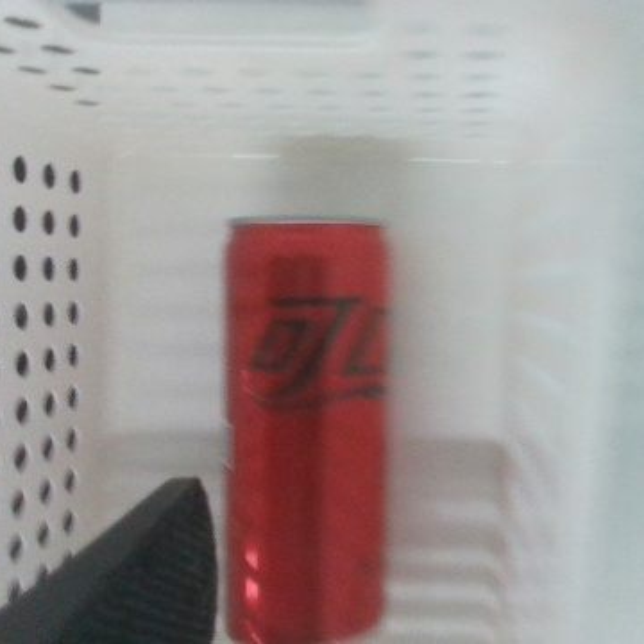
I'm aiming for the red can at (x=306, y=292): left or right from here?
Left
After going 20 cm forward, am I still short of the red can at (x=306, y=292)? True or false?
False
